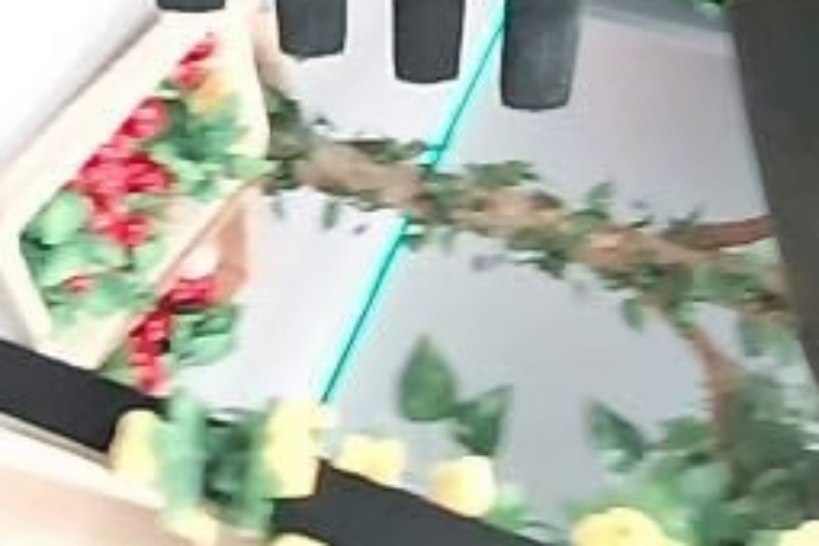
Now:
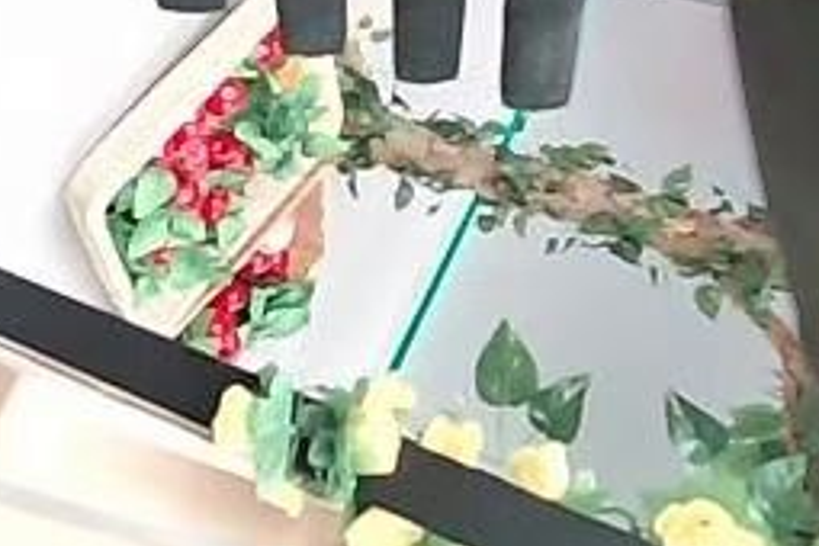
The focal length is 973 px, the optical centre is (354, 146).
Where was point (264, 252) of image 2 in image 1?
[188, 277]
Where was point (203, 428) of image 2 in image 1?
[102, 456]
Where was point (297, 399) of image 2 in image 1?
[204, 423]
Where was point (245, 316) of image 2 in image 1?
[168, 344]
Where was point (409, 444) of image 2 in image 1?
[325, 465]
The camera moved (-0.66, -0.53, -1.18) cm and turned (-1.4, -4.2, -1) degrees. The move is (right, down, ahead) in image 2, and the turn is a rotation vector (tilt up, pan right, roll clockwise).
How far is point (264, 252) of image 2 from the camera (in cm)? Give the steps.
Match in image 1: (188, 277)
Lens distortion: small
With the camera's turn undone = (188, 277) rotated by (1.4, 4.2, 1) degrees = (259, 249)
Shift in x = 259 - 264 = -5 px, too small to triangulate
Depth ≈ 160.9 cm
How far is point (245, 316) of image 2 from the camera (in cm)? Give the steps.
Match in image 1: (168, 344)
Lens distortion: small
With the camera's turn undone = (168, 344) rotated by (1.4, 4.2, 1) degrees = (239, 315)
Shift in x = 239 - 245 = -6 px, too small to triangulate
Depth ≈ 158.4 cm
